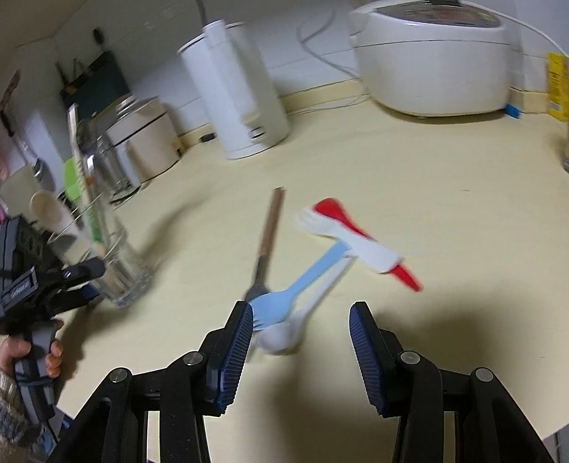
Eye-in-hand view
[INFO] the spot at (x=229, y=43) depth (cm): 29.2
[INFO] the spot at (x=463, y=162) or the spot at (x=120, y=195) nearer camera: spot at (x=463, y=162)
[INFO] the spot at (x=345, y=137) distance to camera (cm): 38.1
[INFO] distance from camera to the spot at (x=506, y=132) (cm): 25.2
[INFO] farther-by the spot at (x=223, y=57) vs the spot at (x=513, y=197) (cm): 13.3
